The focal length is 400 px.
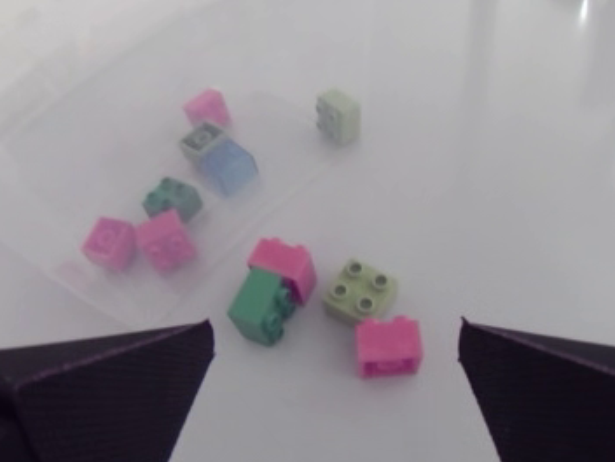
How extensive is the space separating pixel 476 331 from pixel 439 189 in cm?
19.5

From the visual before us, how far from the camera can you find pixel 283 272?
0.214 meters

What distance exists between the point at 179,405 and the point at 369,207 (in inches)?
8.22

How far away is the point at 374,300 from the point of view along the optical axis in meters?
0.209

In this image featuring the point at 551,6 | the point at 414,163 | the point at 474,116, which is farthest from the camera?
the point at 551,6

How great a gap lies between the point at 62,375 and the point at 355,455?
0.171 metres

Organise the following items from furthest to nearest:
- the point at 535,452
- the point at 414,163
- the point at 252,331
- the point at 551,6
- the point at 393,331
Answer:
the point at 551,6 > the point at 414,163 > the point at 252,331 > the point at 393,331 > the point at 535,452

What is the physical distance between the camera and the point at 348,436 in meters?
0.185

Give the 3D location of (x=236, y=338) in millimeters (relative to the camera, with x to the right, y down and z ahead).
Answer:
(-43, 64, 227)

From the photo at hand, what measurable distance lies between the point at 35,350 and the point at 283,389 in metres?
0.167

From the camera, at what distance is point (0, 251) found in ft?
1.004

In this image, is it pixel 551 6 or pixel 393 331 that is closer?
pixel 393 331

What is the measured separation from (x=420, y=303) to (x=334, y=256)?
62 mm

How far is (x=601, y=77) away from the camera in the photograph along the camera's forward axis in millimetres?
336

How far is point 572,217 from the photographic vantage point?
0.782ft

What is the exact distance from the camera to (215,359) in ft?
0.725

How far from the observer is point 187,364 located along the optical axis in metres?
0.091

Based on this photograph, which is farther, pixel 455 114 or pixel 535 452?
pixel 455 114

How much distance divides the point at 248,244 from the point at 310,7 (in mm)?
404

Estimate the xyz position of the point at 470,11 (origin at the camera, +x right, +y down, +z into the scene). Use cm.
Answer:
(22.0, -30.3, 45.1)

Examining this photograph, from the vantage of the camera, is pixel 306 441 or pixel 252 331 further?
pixel 252 331

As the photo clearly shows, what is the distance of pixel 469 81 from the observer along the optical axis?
13.67 inches

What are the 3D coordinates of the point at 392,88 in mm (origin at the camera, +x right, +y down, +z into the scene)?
(79, -135, 351)
